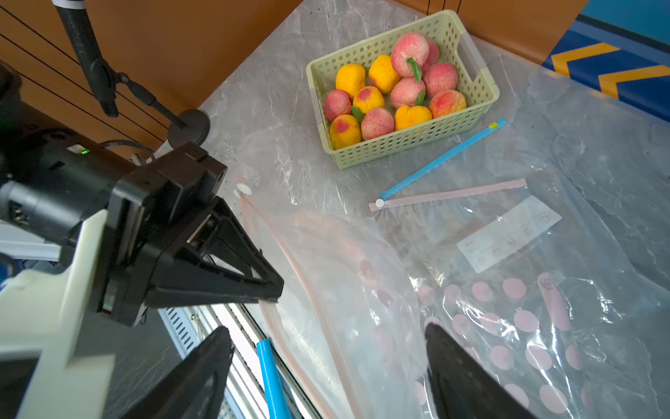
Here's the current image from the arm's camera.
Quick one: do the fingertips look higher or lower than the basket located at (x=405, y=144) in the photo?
lower
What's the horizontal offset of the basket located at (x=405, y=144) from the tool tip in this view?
right: 14.1 cm
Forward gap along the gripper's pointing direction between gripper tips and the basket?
approx. 38.0 cm
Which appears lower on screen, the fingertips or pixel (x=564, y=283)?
the fingertips
